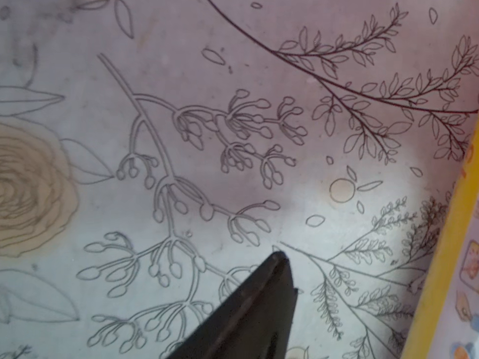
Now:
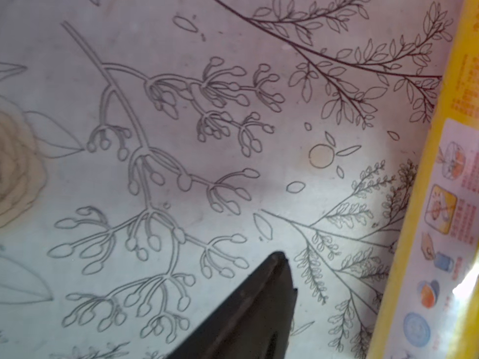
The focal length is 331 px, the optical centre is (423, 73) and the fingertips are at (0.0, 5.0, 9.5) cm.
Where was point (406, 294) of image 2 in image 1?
[436, 353]
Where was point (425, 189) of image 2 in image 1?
[460, 243]
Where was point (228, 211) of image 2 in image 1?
[247, 242]
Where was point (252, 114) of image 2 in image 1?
[275, 146]
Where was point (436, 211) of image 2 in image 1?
[473, 269]
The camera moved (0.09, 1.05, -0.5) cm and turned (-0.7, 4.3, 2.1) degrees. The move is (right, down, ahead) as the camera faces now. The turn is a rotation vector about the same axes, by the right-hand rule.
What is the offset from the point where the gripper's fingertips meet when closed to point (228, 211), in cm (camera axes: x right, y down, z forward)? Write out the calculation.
In image 1: (247, 242)
Lens distortion: small
Corrected for the turn = (247, 242) rotated by (0.7, -4.3, -2.1) degrees = (222, 251)
Parallax in y = 251 − 211 = 40 px
Pixels from centre = 251 − 73 = 178 px
Depth = (focal length × move down − pixels from centre × move ahead) ÷ parallax = (331 × 1.05 − 178 × (-0.5)) ÷ 40 = (347.55 − (-89)) ÷ 40 = 436.55 ÷ 40 = 10.9 cm
Right of the camera ≈ -6.4 cm
Down from the camera ≈ 4.3 cm
Offset = (right, down, depth) − fingertips = (-6.4, 4.3, 10.9) − (0.0, 5.0, 9.5) = (-6.4, -0.7, 1.4) cm
Would the fingertips close on that exact spot? no
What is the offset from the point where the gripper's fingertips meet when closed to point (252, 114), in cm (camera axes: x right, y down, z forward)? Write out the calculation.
In image 1: (275, 146)
Lens distortion: small
Corrected for the turn = (275, 146) rotated by (0.7, -4.3, -2.1) degrees = (247, 150)
Parallax in y = 150 − 114 = 36 px
Pixels from centre = 150 − 73 = 77 px
Depth = (focal length × move down − pixels from centre × move ahead) ÷ parallax = (331 × 1.05 − 77 × (-0.5)) ÷ 36 = (347.55 − (-38.5)) ÷ 36 = 386.05 ÷ 36 = 10.7 cm
Right of the camera = (x − centre x) × depth ÷ focal length = (252 − 423) × 10.7 ÷ 331 = -5.5 cm
Down from the camera = (y − centre y) × depth ÷ focal length = (114 − 73) × 10.7 ÷ 331 = 1.3 cm
Offset = (right, down, depth) − fingertips = (-5.5, 1.3, 10.7) − (0.0, 5.0, 9.5) = (-5.5, -3.7, 1.2) cm
Would the fingertips close on that exact spot? no
